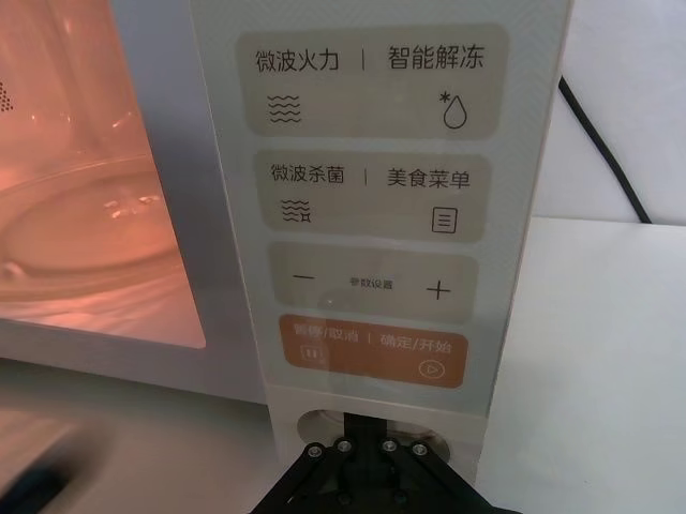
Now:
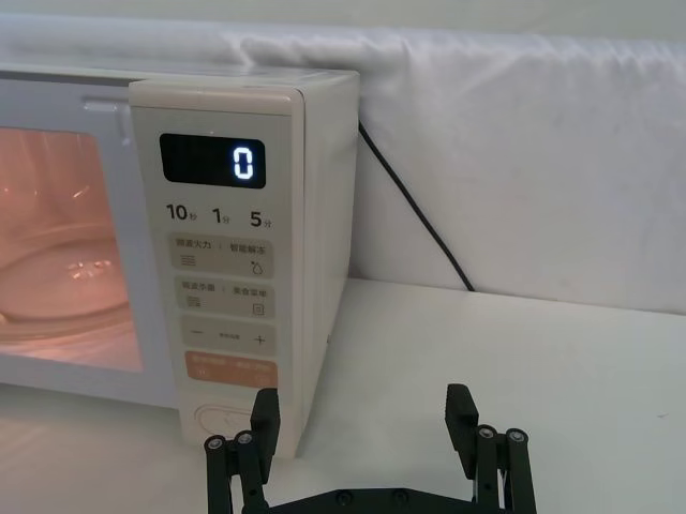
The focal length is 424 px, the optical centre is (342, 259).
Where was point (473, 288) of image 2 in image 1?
[649, 220]
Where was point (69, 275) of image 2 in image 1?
[106, 214]
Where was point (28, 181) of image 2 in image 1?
[57, 105]
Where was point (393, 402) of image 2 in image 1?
[591, 386]
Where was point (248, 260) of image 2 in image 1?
[433, 92]
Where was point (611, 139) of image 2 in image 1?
out of view
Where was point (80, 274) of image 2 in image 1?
[121, 212]
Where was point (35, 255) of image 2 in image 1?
[68, 193]
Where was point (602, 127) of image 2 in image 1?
out of view
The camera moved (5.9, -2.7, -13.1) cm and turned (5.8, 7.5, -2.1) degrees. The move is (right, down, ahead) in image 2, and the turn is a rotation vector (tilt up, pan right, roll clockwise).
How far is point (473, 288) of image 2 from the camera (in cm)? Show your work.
Same point in image 1: (649, 220)
Lens distortion: small
With the camera's turn undone = (649, 220) rotated by (-5.8, -7.5, 2.1) degrees = (571, 274)
Parallax in x = 571 - 473 = 98 px
Pixels from centre = 571 - 342 = 229 px
Depth = (focal length * move right - pixels from centre * move ahead) / parallax = (424 * 5.9 - 229 * (-13.1)) / 98 = (2501.6 - (-2999.9)) / 98 = 5501.5 / 98 = 56.1 cm
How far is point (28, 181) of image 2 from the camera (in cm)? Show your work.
Same point in image 1: (57, 105)
Lens distortion: small
With the camera's turn undone = (57, 105) rotated by (-5.8, -7.5, 2.1) degrees = (-14, 127)
Parallax in y = 127 - 181 = -54 px
Pixels from centre = 127 - 259 = -132 px
Depth = (focal length * move down - pixels from centre * move ahead) / parallax = (424 * (-2.7) - (-132) * (-13.1)) / (-54) = (-1144.8 - 1729.2) / (-54) = -2874 / (-54) = 53.2 cm
